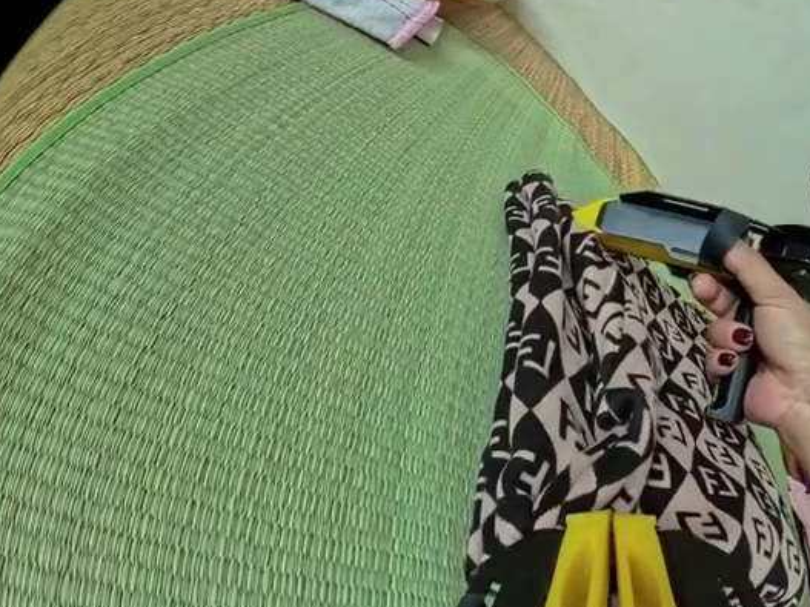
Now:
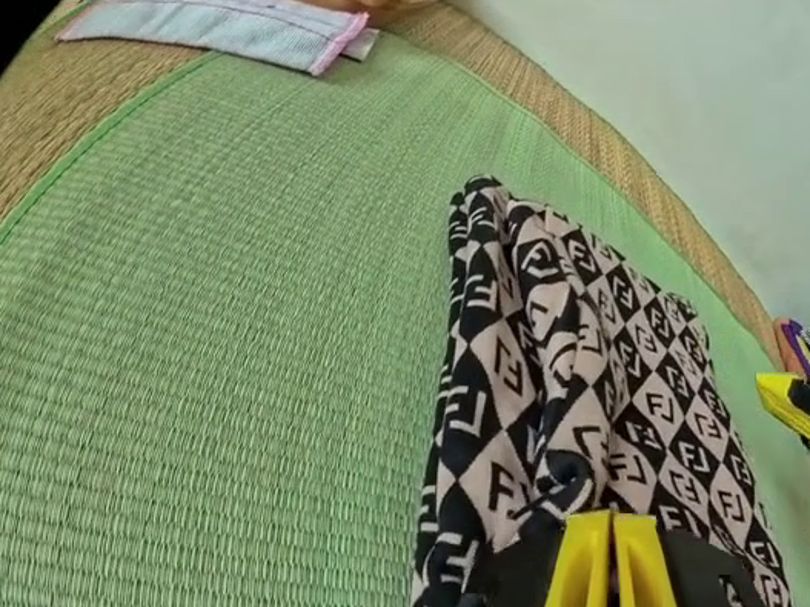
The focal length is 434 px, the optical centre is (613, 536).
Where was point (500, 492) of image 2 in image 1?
[568, 425]
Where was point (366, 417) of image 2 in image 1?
[438, 358]
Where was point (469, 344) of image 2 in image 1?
[540, 301]
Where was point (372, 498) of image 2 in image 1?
[442, 430]
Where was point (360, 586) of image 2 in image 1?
[428, 506]
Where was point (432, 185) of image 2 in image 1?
[489, 171]
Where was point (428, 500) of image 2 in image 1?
[498, 431]
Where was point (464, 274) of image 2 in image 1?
[529, 247]
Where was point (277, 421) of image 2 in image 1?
[361, 342]
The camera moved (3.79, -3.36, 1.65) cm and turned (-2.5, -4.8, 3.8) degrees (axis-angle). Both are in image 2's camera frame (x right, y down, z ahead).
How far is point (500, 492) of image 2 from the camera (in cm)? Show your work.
In image 1: (568, 425)
Lens distortion: small
With the camera's turn undone = (568, 425) rotated by (2.5, 4.8, -3.8) degrees = (596, 407)
Disparity in x = 596 - 500 = 96 px
Pixels from centre = 596 - 613 = -17 px
Depth = (focal length × move right - pixels from centre × move ahead) / disparity = (434 × 3.79 - (-17) × 1.65) / 96 = (1644.86 - (-28.05)) / 96 = 1672.91 / 96 = 17.4 cm
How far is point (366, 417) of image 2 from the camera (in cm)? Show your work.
In image 1: (438, 358)
Lens distortion: too large to triangulate
Depth by eye ≈ 17.1 cm
